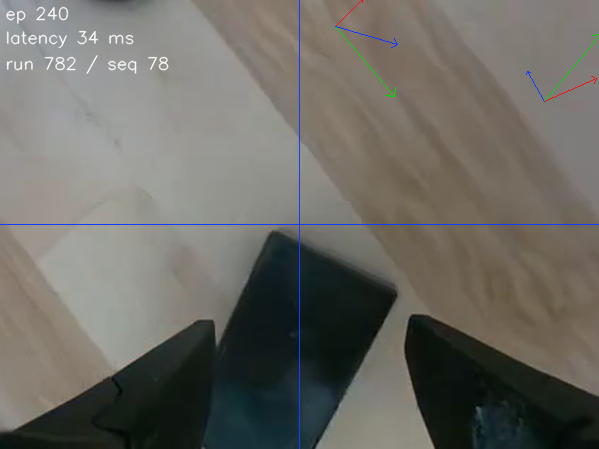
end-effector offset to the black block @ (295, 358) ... 0.5 cm left, 0.9 cm down, 0.5 cm forward
